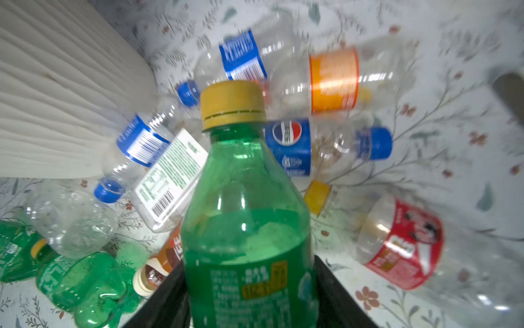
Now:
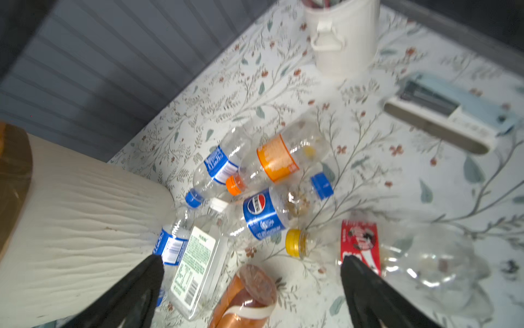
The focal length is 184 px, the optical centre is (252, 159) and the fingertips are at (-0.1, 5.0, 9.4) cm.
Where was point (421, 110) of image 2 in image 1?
out of view
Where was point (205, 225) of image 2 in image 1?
[195, 133]
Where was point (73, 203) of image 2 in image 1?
out of view
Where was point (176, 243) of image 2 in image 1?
[154, 141]
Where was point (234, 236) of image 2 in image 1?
[239, 160]
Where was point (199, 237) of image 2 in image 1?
[187, 144]
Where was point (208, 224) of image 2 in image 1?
[198, 133]
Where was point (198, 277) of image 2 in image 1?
[176, 190]
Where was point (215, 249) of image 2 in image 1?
[205, 166]
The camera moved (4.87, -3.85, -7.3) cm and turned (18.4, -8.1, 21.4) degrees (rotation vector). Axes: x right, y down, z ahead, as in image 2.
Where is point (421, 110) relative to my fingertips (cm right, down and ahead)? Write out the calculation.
Match in image 1: out of view, so can't triangulate
Depth ≈ 20.6 cm
Right of the camera ≈ 19.0 cm
Down from the camera ≈ -5.2 cm
Offset = (right, down, depth) - fingertips = (19.0, -5.2, 20.6) - (-0.1, 5.0, 9.4) = (19.1, -10.2, 11.2) cm
Would the fingertips close on that exact spot? no
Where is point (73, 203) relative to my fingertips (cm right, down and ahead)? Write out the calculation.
Match in image 1: out of view, so can't triangulate
Depth ≈ 23.5 cm
Right of the camera ≈ -23.0 cm
Down from the camera ≈ 5.2 cm
Offset = (right, down, depth) - fingertips = (-23.0, 5.2, 23.5) - (-0.1, 5.0, 9.4) = (-22.9, 0.2, 14.1) cm
Would the fingertips close on that exact spot? no
